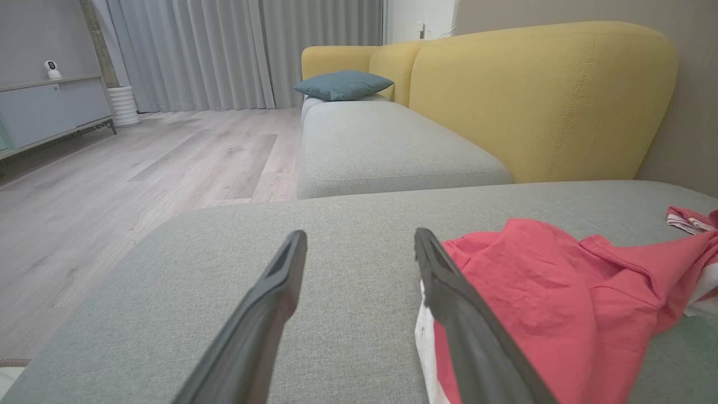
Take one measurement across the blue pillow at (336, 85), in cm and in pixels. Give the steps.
True size ≈ 65.3 cm
Endpoints: (294, 88), (392, 82)
Apparent size = √((392 − 294)² + (88 − 82)²) = 98 px
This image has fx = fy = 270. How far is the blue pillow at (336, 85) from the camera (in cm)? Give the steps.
Distance from the camera = focal length × true size / apparent size = 270 × 65.3 / 98 = 179.9 cm
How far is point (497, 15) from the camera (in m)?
1.249
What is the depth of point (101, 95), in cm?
224.1
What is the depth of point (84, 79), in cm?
204.8
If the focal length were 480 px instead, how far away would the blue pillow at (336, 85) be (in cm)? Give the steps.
Distance from the camera = focal length × true size / apparent size = 480 × 65.3 / 98 = 319.8 cm
